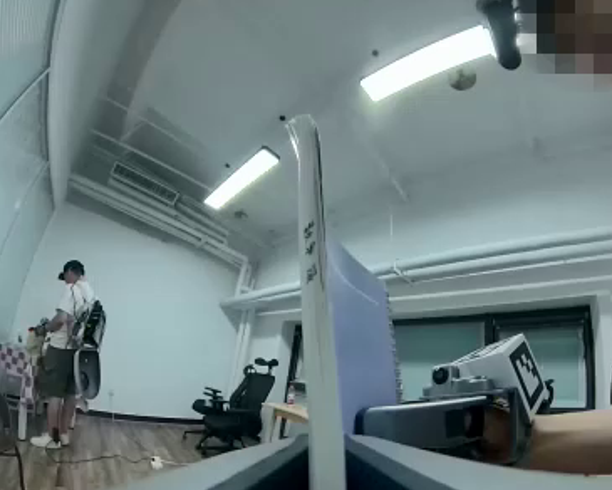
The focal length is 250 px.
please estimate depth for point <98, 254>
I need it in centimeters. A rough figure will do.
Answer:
298
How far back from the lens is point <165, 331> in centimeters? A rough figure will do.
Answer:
332
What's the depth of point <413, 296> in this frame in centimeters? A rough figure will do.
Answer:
234
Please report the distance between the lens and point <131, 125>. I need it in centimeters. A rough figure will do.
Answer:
268
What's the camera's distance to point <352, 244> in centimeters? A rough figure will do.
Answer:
318
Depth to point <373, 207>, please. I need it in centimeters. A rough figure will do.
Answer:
322
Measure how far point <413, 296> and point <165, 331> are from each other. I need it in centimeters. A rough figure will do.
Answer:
339
